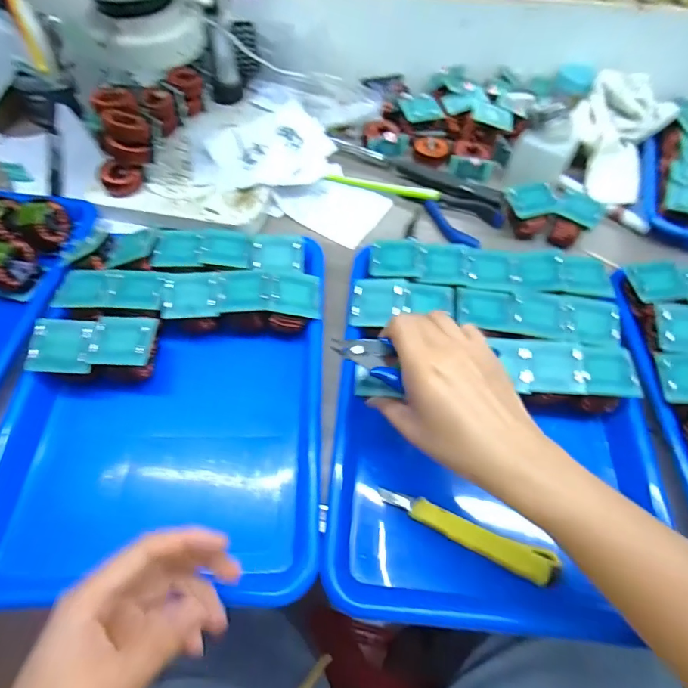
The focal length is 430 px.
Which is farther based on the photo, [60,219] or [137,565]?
[60,219]

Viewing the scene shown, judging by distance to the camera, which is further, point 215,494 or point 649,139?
point 649,139

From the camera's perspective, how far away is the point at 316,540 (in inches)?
11.90

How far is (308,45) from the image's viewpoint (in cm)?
59.7

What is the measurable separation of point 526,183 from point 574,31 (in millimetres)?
275

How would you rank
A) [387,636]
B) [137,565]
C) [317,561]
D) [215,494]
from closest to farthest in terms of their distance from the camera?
[137,565] → [317,561] → [215,494] → [387,636]

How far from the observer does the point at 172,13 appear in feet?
1.183

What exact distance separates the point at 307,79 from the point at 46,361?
0.448m

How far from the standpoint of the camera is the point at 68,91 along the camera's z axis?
55.4 cm

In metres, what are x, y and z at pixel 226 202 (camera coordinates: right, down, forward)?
(-0.131, -0.157, 0.481)

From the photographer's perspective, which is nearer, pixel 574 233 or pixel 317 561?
pixel 317 561

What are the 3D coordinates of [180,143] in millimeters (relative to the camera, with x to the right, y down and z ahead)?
(-201, -246, 531)

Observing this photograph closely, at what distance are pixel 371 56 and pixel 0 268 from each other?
1.744ft

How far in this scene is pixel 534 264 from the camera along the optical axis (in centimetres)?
41.1

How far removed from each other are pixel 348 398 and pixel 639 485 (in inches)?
9.23

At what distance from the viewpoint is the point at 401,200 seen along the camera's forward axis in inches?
20.73

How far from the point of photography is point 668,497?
1.046 feet

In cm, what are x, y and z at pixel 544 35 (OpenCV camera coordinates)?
(27.2, -41.8, 58.6)

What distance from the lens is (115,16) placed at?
34.3cm

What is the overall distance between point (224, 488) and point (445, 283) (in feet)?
0.859

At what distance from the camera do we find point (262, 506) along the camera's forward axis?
0.339 meters

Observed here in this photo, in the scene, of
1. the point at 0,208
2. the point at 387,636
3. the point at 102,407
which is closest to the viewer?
the point at 102,407

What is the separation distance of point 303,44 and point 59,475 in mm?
601
